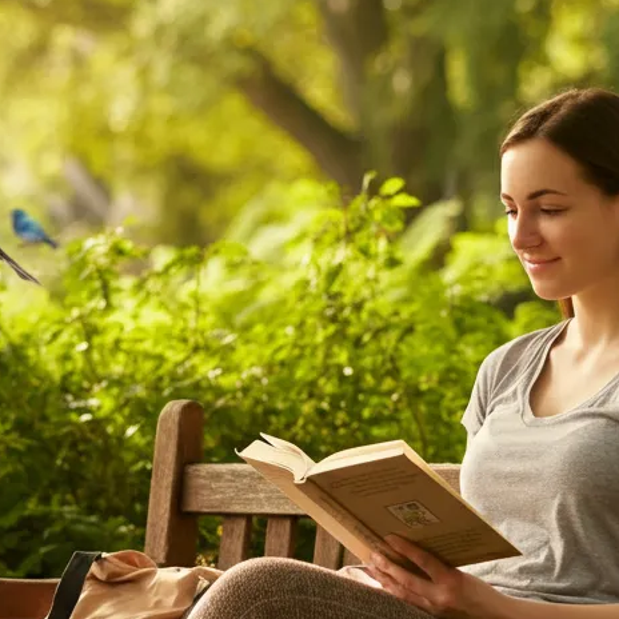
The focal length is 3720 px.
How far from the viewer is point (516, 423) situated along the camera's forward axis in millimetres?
6292

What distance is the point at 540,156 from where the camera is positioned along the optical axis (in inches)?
243

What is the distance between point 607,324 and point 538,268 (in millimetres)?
179

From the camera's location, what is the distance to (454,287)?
10954mm

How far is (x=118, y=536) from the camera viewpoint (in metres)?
9.18

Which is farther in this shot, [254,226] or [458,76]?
[458,76]

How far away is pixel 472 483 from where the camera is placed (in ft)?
20.8

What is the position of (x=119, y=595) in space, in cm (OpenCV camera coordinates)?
(-34, 51, 660)

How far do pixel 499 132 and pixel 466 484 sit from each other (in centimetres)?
2369

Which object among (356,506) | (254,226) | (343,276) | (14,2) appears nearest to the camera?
(356,506)

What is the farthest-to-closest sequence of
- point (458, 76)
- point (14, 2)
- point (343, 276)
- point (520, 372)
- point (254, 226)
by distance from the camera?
point (14, 2)
point (458, 76)
point (254, 226)
point (343, 276)
point (520, 372)

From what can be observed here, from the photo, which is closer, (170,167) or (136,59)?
(136,59)

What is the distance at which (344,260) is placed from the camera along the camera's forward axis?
9.75m

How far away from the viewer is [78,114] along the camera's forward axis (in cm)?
4368

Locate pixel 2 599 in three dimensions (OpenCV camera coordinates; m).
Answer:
(-0.60, 0.56, 7.23)

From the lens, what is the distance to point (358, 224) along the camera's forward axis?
9806 mm

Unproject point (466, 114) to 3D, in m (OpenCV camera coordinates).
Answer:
(1.34, -1.67, 31.72)

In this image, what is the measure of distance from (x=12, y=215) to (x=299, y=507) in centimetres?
100

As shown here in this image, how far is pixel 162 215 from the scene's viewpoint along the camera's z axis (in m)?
46.6

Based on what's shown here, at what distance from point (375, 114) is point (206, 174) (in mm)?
13765

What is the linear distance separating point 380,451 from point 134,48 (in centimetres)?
3483

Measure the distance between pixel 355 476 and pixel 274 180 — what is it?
41.2 meters

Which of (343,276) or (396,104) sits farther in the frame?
(396,104)
